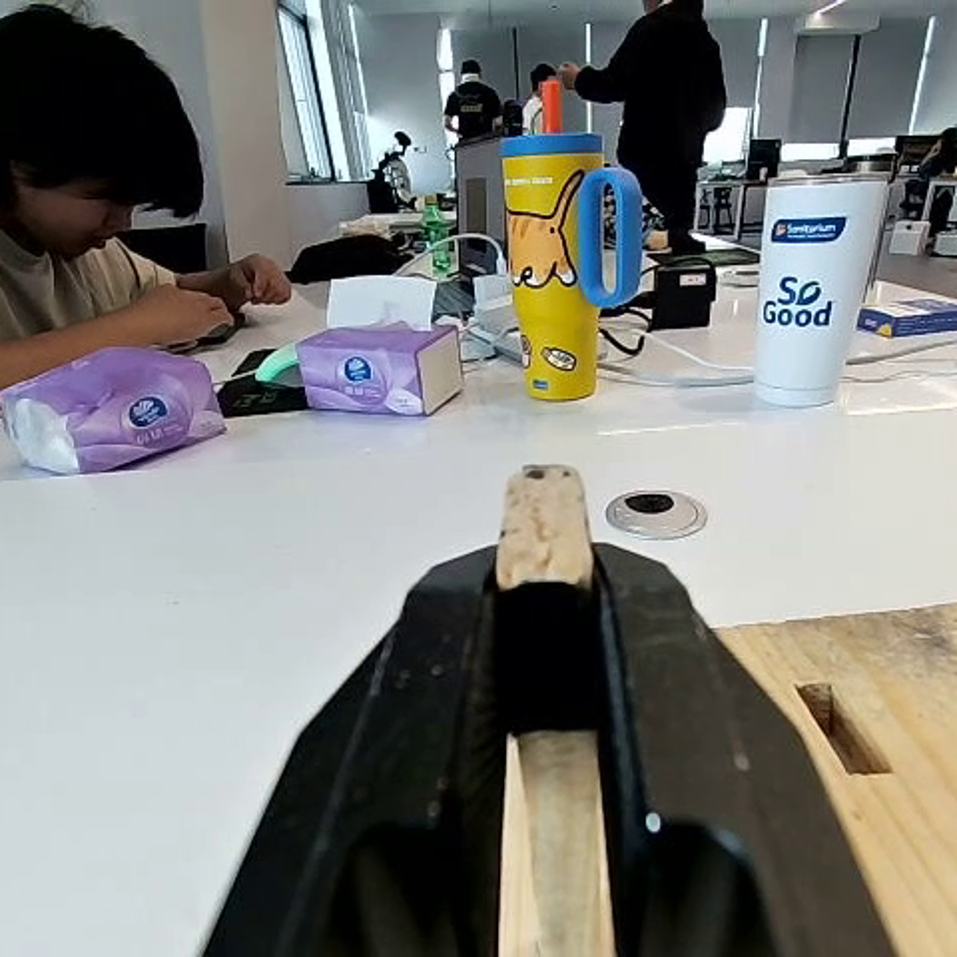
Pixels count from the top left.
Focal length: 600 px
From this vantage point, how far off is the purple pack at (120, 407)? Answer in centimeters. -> Around 40 cm
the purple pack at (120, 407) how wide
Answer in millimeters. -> Around 83 mm
